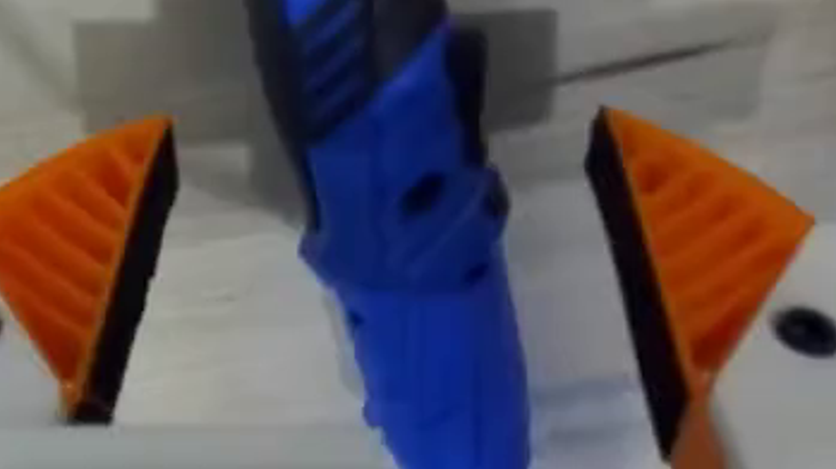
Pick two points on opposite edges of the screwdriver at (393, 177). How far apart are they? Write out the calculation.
Actual size ≈ 4.7 cm
Edge pixels: (304, 198), (486, 156)
Apparent size = √((486 - 304)² + (198 - 156)²) = 187 px
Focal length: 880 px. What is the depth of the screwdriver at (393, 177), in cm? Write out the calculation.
Depth = focal length × actual size / apparent size = 880 × 4.7 / 187 = 22.1 cm
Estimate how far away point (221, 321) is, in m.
0.27
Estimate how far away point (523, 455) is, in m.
0.26
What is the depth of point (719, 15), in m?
0.24
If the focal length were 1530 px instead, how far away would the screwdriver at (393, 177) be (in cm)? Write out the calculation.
Depth = focal length × actual size / apparent size = 1530 × 4.7 / 187 = 38.5 cm
